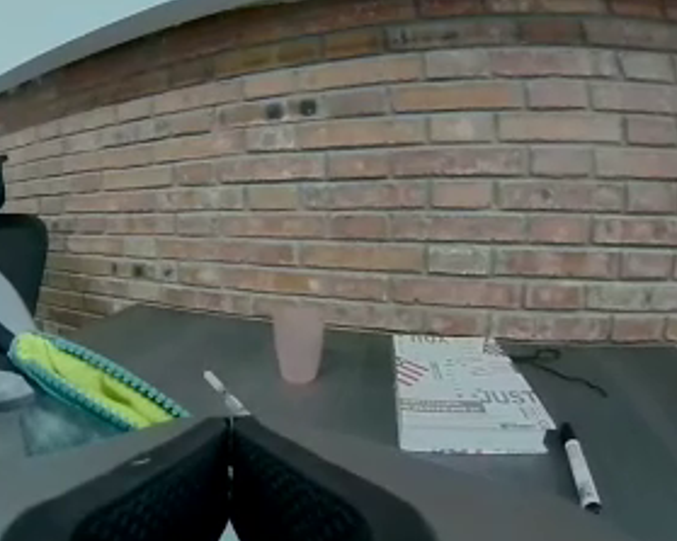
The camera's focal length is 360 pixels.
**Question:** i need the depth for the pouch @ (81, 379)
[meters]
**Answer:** 0.108

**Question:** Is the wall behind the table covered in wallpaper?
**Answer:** No, it's bare brick

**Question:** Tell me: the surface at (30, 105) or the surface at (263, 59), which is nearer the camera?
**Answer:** surface at (263, 59)

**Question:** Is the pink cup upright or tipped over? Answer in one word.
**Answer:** Upright

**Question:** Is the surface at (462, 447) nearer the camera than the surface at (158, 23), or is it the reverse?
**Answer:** surface at (462, 447)

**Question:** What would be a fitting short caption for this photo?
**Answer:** Assorted items on a dark tabletop

